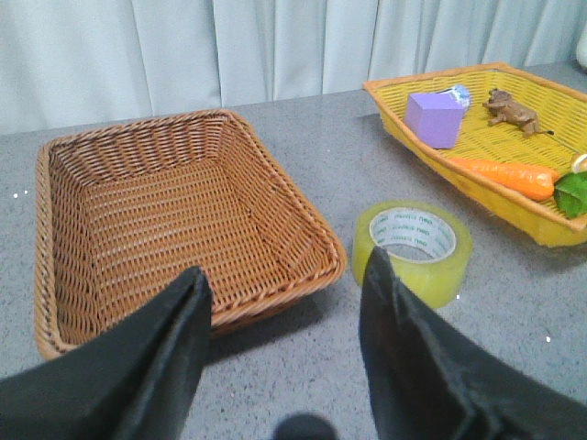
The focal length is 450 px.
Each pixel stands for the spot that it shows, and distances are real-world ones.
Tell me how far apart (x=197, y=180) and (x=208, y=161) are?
4.5 cm

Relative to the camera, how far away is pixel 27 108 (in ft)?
2.232

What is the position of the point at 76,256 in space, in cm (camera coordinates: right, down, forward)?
(-20.5, 5.3, 42.7)

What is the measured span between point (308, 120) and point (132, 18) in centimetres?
30.1

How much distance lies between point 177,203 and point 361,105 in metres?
0.403

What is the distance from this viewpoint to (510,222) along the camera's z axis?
1.585 feet

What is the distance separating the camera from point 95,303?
0.404 meters

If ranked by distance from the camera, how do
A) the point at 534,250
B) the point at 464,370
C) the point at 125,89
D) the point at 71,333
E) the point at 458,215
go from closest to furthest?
the point at 464,370 → the point at 71,333 → the point at 534,250 → the point at 458,215 → the point at 125,89

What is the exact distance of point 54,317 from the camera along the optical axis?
0.324m

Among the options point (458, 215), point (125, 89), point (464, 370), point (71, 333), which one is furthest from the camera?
point (125, 89)

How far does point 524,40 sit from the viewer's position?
3.053 ft

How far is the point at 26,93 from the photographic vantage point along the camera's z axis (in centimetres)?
66.8

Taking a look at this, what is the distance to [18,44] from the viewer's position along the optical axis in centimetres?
62.9

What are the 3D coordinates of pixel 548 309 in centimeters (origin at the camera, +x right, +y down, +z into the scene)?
(23.6, 10.2, 42.2)

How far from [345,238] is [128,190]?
0.893ft

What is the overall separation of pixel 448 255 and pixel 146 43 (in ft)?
1.734

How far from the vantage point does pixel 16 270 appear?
45.7cm

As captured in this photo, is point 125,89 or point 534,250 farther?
point 125,89

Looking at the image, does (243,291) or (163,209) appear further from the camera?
(163,209)

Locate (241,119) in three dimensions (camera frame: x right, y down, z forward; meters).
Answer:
(-0.068, -0.104, 0.584)

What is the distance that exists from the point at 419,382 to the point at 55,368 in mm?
61

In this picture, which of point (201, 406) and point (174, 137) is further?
point (174, 137)

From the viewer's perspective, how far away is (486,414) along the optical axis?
6.2cm
